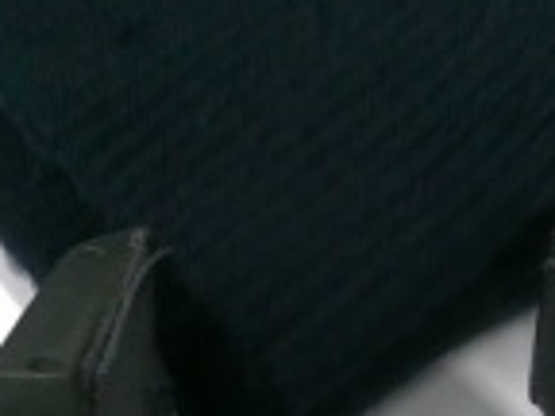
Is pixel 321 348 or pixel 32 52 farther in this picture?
pixel 32 52

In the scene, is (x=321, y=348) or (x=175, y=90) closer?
(x=321, y=348)

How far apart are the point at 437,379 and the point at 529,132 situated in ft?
0.12

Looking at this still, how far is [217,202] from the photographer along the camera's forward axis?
101 mm

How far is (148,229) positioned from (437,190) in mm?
35

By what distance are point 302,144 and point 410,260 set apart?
2.1 centimetres

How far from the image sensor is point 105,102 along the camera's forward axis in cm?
11.4

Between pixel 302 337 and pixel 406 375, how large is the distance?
33 mm

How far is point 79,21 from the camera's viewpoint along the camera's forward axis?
131mm

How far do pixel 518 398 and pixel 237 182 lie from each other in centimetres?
5.3

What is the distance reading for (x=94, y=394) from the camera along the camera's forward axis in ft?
0.23

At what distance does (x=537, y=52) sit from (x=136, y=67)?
57mm

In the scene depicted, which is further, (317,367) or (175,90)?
(175,90)

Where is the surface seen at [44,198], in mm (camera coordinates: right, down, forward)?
(-34, -1, 122)

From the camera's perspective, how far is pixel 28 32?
12.8 cm

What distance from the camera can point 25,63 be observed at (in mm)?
123

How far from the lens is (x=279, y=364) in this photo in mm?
91

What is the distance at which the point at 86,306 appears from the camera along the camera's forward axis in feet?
0.26

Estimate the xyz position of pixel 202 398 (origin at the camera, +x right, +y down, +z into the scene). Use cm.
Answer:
(-0.9, 2.3, 9.9)

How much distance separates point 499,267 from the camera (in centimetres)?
10.3

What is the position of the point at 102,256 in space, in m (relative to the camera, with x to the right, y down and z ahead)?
(-0.019, 0.005, 0.090)
